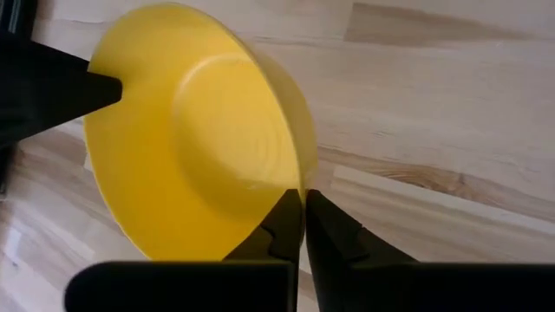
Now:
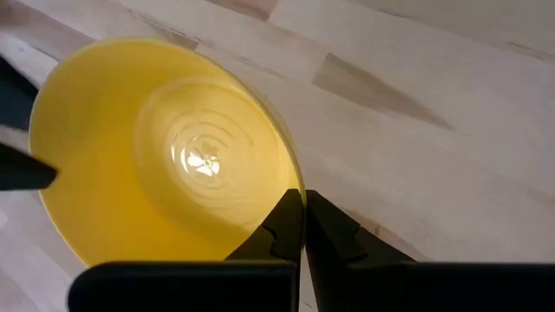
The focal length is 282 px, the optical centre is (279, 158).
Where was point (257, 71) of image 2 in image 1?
[283, 46]
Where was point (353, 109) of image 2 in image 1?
[398, 54]
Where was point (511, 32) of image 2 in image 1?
out of view
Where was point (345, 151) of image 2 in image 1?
[401, 102]
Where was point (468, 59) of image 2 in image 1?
out of view
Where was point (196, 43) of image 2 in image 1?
hidden
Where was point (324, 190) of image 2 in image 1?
[387, 150]
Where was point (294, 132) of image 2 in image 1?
[338, 97]
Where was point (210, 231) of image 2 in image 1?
hidden
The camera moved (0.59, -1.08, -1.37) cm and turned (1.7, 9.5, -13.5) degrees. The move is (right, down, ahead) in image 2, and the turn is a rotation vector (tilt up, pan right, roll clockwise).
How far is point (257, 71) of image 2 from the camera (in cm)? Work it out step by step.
Match in image 1: (283, 46)
Lens distortion: small
With the camera's turn undone = (283, 46) rotated by (-1.7, -9.5, 13.5) degrees = (262, 54)
Parallax in y = 54 − 71 = -17 px
Pixels from centre = 54 − 158 = -104 px
Depth = (focal length × move down − pixels from centre × move ahead) ÷ parallax = (282 × (-1.08) − (-104) × (-1.37)) ÷ (-17) = (-304.56 − 142.48) ÷ (-17) = -447.04 ÷ (-17) = 26.3 cm
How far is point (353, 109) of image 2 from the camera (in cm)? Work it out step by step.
Match in image 1: (398, 54)
Lens distortion: small
With the camera's turn undone = (398, 54) rotated by (-1.7, -9.5, 13.5) degrees = (364, 92)
Parallax in y = 92 − 109 = -17 px
Pixels from centre = 92 − 158 = -66 px
Depth = (focal length × move down − pixels from centre × move ahead) ÷ parallax = (282 × (-1.08) − (-66) × (-1.37)) ÷ (-17) = (-304.56 − 90.42) ÷ (-17) = -394.98 ÷ (-17) = 23.2 cm
